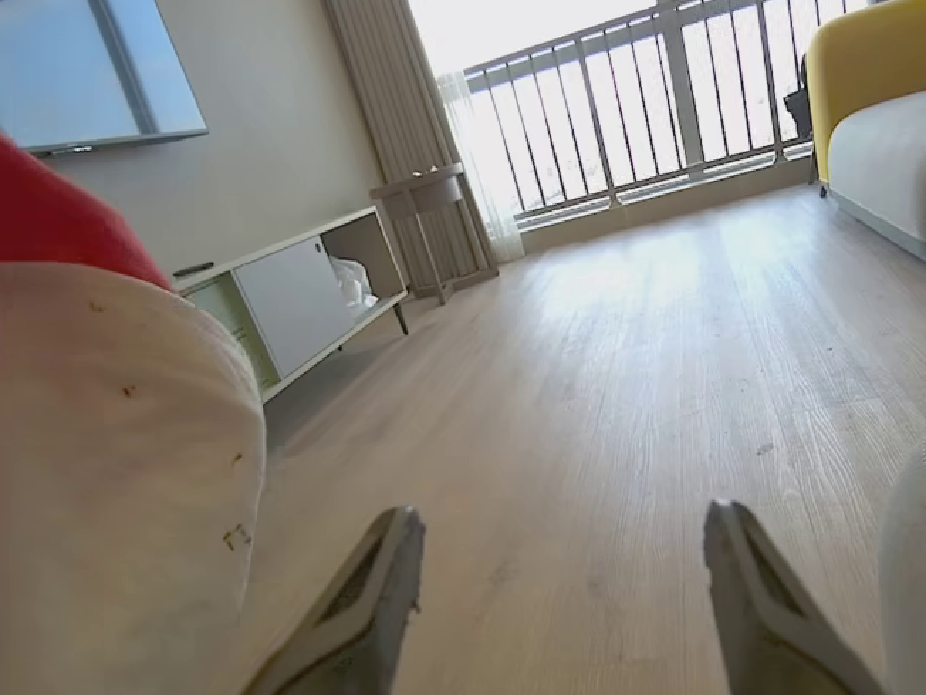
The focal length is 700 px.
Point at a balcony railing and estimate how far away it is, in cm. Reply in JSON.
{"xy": [624, 108], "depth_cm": 347.1}
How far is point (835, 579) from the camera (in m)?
0.85
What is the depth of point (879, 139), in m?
1.86
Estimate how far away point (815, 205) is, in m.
2.69
